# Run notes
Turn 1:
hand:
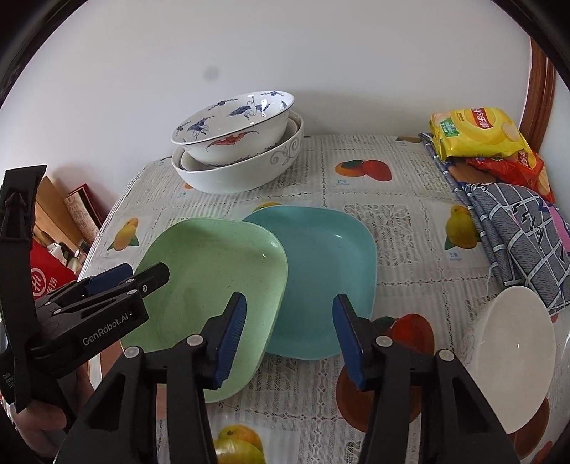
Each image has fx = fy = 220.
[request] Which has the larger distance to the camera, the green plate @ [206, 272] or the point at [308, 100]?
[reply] the point at [308, 100]
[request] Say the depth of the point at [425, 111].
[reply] 12.1 in
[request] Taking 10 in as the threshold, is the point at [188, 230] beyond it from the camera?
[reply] no
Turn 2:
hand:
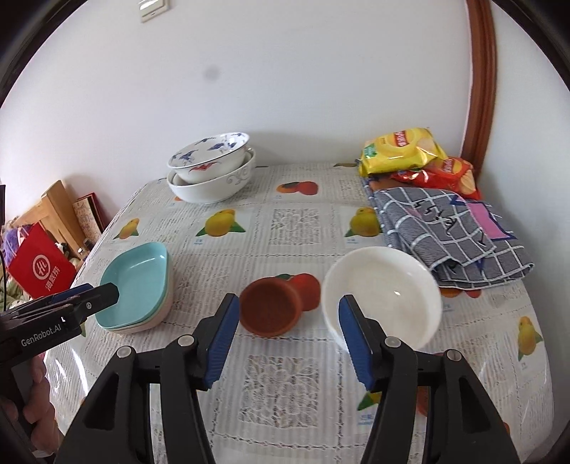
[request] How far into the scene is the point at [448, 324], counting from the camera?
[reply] 8.1 in
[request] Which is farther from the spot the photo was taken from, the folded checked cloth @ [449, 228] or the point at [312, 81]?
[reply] the point at [312, 81]
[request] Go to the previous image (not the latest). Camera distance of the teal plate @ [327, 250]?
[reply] 8.4 in
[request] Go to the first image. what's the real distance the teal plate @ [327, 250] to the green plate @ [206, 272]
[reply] 4.6 in
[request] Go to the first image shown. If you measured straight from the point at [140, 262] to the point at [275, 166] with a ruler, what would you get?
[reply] 7.1 in
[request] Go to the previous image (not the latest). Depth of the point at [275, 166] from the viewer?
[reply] 9.7 in
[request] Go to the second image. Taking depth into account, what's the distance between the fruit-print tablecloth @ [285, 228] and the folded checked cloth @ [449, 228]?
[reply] 10.4 in
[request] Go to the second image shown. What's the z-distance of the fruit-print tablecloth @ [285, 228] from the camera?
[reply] 13.7 in
